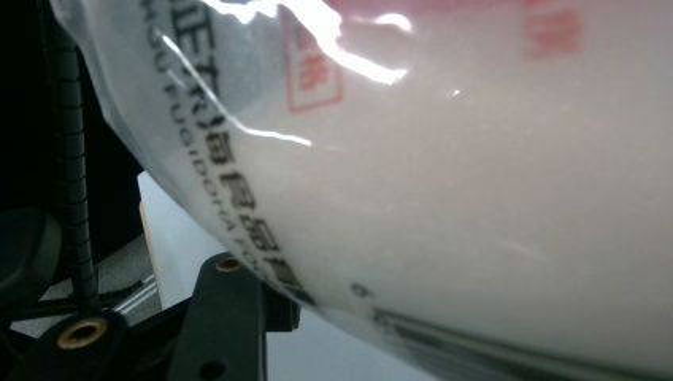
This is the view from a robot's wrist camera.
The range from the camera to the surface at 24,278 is 175mm.
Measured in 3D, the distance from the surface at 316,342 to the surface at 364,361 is 28mm.
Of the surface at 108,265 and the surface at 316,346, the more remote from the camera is the surface at 108,265.
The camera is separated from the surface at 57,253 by 205mm.
